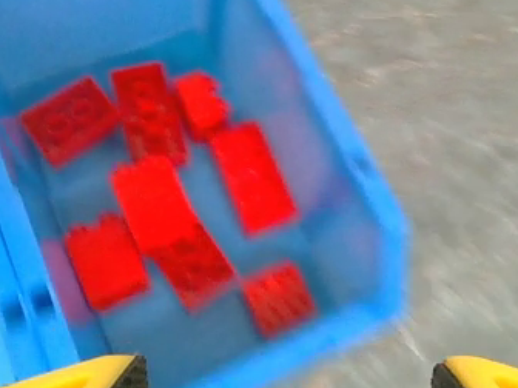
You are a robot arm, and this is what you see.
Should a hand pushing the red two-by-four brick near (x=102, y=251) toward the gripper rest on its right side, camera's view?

No

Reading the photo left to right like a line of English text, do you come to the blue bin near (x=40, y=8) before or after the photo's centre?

Before

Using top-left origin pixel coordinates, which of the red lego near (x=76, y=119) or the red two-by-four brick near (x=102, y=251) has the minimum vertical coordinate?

The red lego

